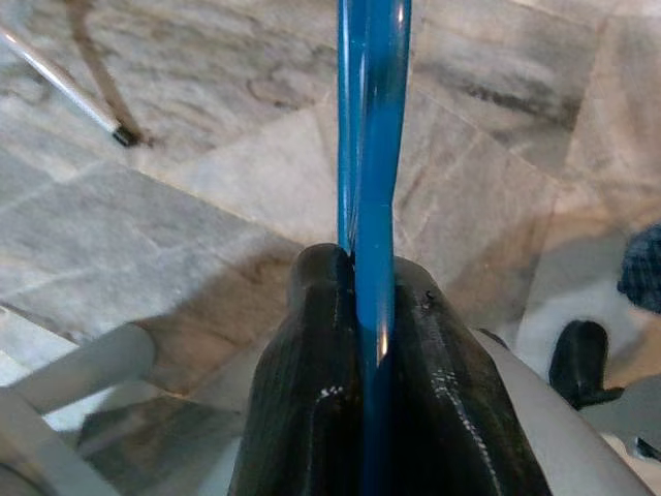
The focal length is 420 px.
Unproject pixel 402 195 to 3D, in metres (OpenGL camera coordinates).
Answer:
(0.103, 0.081, -0.654)

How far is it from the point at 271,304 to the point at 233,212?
0.158m

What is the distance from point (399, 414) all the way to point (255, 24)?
74.5 cm

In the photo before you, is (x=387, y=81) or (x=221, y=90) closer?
(x=387, y=81)

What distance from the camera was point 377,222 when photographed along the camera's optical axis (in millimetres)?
70

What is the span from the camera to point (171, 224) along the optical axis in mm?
681

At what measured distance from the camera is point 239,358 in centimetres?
66.7

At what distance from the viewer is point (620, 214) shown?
2.092ft

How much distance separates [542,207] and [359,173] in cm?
65.2

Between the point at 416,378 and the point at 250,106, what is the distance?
2.235 feet

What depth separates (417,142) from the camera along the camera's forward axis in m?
0.655

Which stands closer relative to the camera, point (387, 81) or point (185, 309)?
point (387, 81)

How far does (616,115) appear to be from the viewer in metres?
0.644

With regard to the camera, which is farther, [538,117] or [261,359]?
[538,117]

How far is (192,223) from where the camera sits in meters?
0.679

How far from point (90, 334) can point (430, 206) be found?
1.922 ft

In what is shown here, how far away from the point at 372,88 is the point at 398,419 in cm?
5.0

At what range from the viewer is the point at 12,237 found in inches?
27.61

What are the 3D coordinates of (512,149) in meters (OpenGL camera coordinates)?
(0.272, 0.153, -0.648)

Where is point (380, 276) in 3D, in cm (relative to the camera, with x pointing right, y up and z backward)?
(0.7, -0.5, -6.8)

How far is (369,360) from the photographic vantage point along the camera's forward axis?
6.5 centimetres
